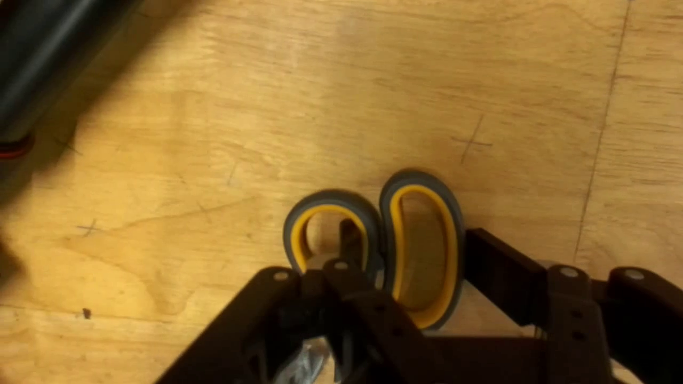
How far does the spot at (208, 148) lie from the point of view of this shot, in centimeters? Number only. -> 16.6
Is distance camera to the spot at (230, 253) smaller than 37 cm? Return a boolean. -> True
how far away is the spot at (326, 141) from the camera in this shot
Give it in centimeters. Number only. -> 16.0
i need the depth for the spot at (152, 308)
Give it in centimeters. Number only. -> 19.3
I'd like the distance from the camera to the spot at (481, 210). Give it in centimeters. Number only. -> 16.1
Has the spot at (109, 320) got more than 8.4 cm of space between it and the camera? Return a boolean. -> True
